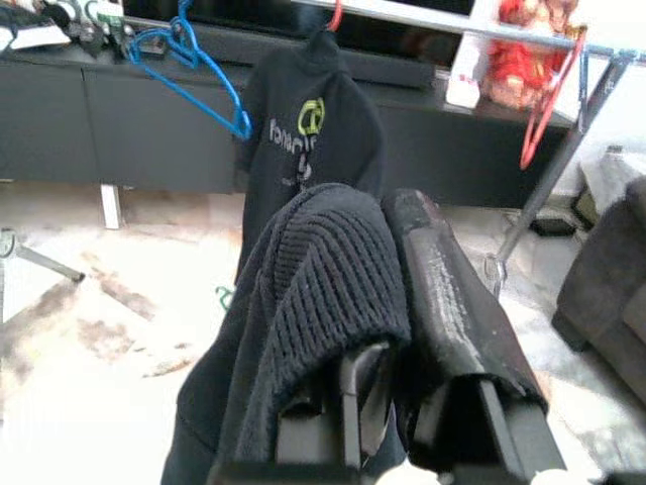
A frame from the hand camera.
depth at the point at x=619, y=323: 109.8 centimeters
lens-to-point at x=453, y=104 distance: 127.3 centimeters
measured depth of the point at x=187, y=308: 112.4 centimeters
the point at x=324, y=42 camera distance: 61.0 centimeters
depth at the point at x=627, y=452: 102.8 centimeters
depth at the point at x=146, y=292: 114.2 centimeters
measured depth of the point at x=103, y=43: 105.3 centimeters
the point at x=146, y=292 ↔ the point at x=453, y=104 distance: 106.9 centimeters
